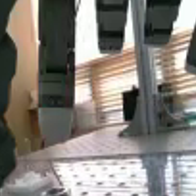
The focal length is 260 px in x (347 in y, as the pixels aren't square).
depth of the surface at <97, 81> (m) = 3.23
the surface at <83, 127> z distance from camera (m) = 3.11
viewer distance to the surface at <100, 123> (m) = 3.17
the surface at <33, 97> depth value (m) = 3.52
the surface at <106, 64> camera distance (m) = 3.15
